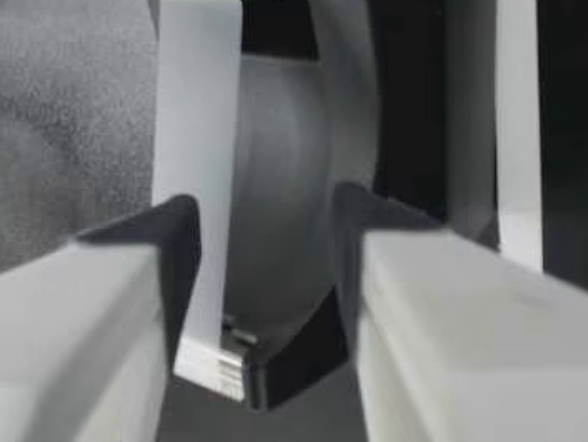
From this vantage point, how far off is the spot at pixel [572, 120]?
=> 19.2 centimeters
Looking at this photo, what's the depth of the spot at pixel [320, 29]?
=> 16.7 centimeters
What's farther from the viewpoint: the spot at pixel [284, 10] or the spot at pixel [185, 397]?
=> the spot at pixel [185, 397]
